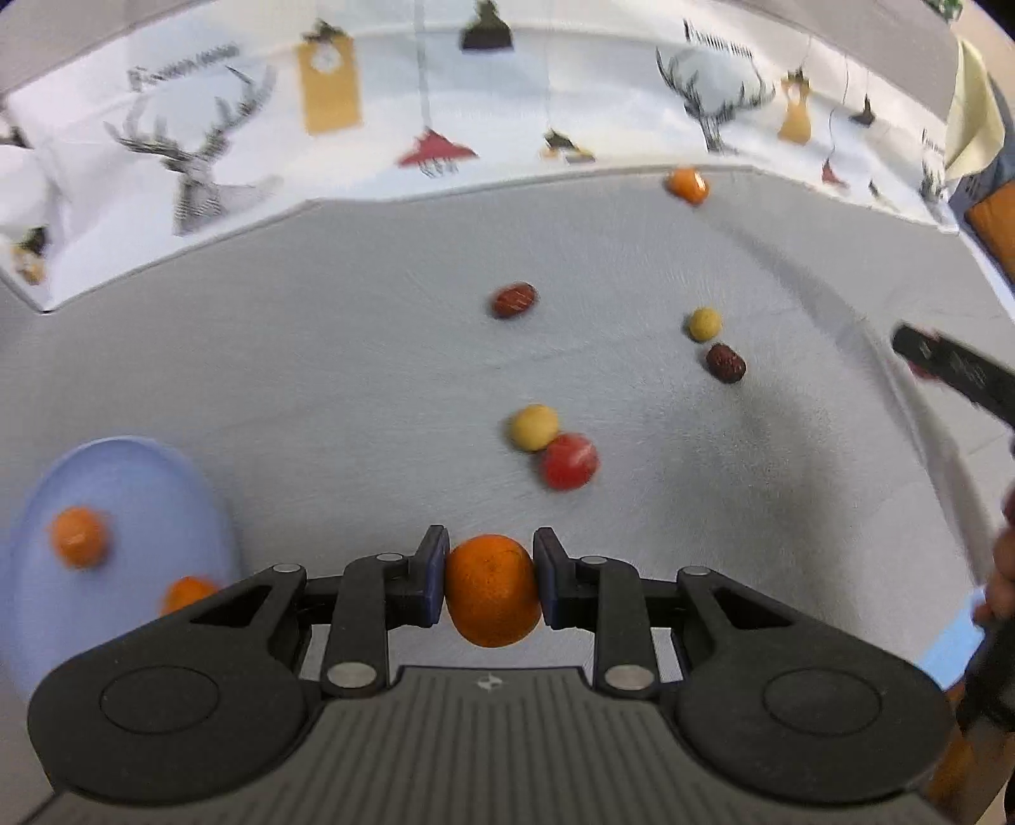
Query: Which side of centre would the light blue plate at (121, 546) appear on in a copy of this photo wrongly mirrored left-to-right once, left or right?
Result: Right.
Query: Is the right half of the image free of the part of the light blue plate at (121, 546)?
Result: Yes.
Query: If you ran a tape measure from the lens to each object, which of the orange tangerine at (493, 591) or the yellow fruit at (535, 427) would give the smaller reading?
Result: The orange tangerine.
